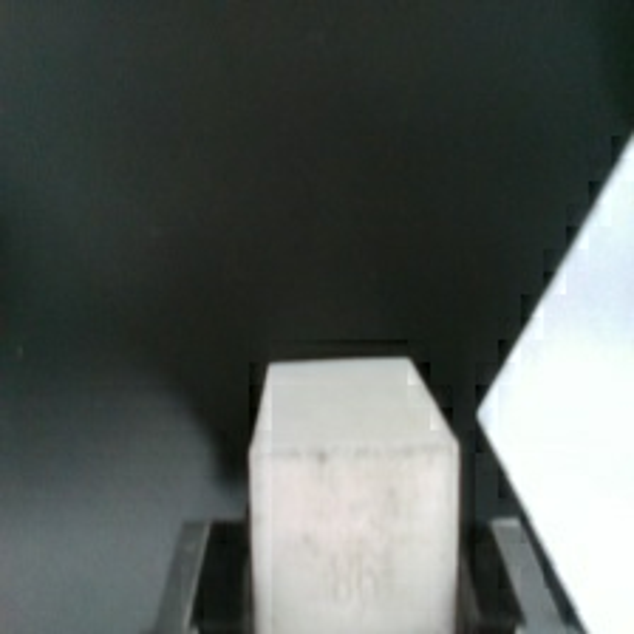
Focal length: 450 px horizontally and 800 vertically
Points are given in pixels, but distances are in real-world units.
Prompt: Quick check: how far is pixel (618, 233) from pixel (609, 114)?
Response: ~1.6 cm

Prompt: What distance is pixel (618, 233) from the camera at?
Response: ~10.6 cm

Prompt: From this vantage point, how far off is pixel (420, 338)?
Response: ~10.2 cm

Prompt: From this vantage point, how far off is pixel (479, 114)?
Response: ~9.6 cm

